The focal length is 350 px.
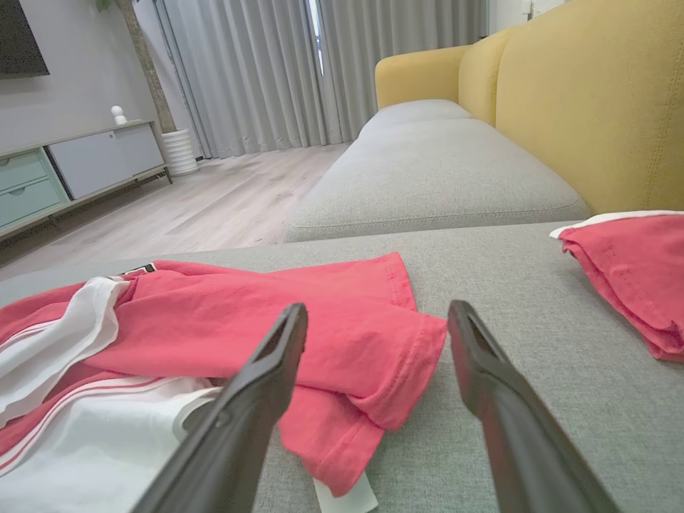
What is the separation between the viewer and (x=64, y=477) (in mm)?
194

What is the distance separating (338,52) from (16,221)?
108.48 inches

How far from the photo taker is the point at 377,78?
2639 mm

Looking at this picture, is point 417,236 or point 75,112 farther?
point 75,112

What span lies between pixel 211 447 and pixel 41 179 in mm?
2543

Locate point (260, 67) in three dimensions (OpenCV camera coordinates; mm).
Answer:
(-764, -1789, 3527)

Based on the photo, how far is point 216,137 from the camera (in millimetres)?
3876

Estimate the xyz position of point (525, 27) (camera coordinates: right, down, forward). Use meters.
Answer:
(0.591, -0.741, 1.122)

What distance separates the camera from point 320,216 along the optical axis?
0.644m

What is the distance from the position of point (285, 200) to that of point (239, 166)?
1.450m

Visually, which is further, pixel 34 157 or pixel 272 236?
pixel 34 157

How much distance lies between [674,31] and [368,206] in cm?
47.7

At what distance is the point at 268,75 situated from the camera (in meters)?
3.544

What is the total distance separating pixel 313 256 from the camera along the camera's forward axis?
15.65 inches

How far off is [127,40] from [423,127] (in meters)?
3.066

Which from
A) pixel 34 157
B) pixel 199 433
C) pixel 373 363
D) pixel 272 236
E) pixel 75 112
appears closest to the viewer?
pixel 199 433

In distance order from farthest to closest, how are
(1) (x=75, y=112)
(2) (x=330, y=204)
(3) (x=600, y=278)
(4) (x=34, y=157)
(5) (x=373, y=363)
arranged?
1. (1) (x=75, y=112)
2. (4) (x=34, y=157)
3. (2) (x=330, y=204)
4. (3) (x=600, y=278)
5. (5) (x=373, y=363)

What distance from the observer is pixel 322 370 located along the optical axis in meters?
0.185

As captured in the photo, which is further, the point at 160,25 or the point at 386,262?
the point at 160,25

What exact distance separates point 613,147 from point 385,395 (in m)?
0.594

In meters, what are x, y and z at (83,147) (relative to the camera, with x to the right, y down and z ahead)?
(-1.537, -0.650, 2.240)

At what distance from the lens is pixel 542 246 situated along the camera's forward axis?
13.28 inches

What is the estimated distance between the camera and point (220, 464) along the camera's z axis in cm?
6.1
